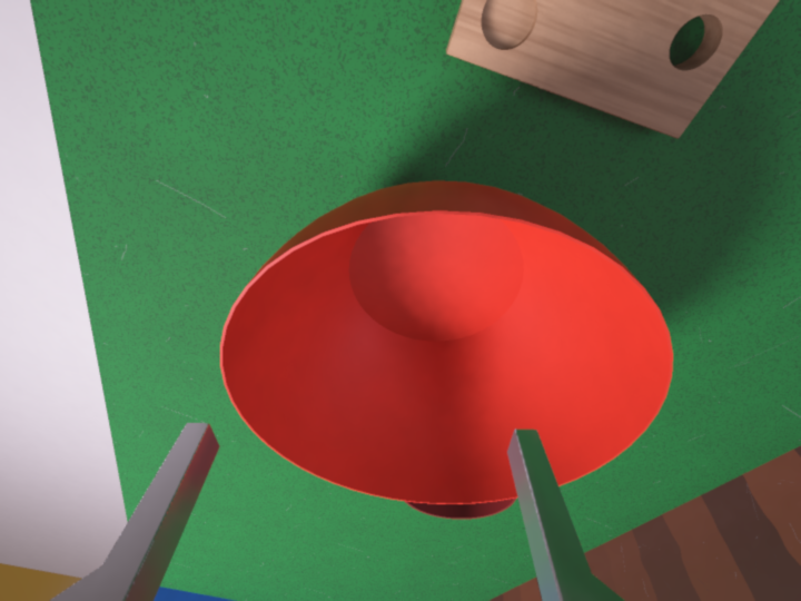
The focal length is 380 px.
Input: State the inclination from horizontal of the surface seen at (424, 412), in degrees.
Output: 68°.
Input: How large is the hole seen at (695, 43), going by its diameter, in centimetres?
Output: 2 centimeters.
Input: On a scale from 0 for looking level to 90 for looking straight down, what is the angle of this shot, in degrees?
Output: 51°.
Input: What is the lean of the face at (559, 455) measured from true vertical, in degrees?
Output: 7°.
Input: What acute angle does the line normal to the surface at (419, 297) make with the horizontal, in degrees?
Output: 90°.
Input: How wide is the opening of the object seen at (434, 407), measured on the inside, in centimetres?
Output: 23 centimeters.
